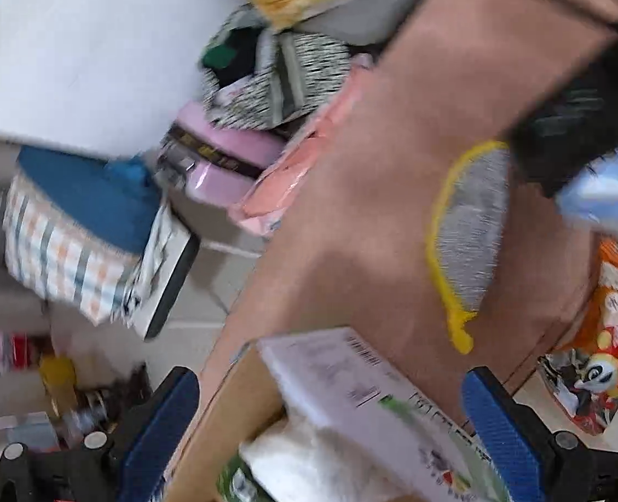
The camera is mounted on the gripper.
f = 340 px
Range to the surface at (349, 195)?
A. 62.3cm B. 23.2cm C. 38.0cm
B.
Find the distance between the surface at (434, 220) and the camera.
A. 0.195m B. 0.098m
A.
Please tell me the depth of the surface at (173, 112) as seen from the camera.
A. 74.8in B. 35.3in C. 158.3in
B.
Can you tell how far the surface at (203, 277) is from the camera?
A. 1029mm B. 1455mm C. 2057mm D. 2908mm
B.
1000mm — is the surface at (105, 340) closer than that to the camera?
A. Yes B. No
B.
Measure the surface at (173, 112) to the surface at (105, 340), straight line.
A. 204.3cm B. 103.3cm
A.
